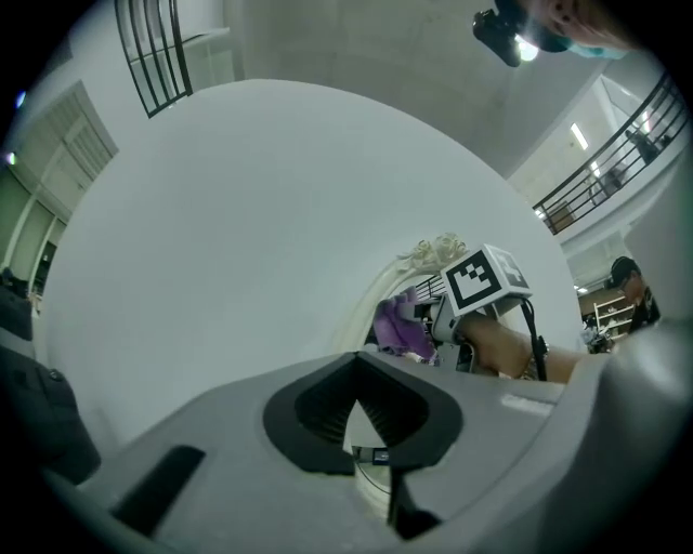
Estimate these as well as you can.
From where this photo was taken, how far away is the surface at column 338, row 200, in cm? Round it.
Roughly 37 cm.
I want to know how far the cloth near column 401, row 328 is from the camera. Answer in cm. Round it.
Roughly 27 cm.
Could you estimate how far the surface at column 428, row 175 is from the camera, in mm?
Roughly 504 mm.
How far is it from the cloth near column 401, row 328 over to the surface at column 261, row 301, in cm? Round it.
Roughly 25 cm.
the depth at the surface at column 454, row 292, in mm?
Roughly 168 mm.
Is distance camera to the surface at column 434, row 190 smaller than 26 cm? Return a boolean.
False
